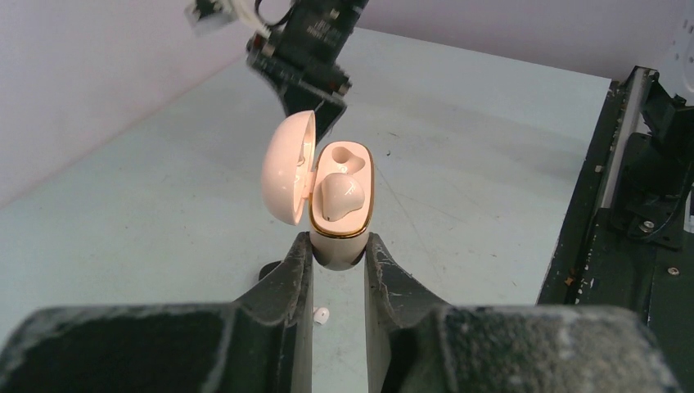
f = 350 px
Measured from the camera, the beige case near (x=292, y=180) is 11.0 centimetres away.
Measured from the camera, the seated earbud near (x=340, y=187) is 11.7 centimetres away.
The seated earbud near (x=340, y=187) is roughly 1.4 centimetres across.
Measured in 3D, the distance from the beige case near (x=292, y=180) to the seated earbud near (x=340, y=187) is 1.7 centimetres.
